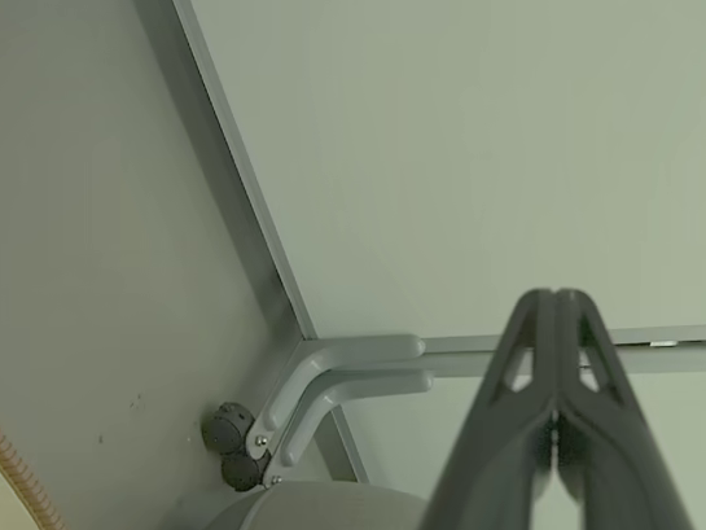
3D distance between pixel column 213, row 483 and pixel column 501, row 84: 0.606 m.
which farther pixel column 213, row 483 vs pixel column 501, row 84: Pixel column 213, row 483.
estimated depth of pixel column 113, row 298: 0.748 m.
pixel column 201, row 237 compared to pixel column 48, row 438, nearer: Pixel column 48, row 438.
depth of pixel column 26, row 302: 0.655 m.
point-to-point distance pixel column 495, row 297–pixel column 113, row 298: 0.441 m.
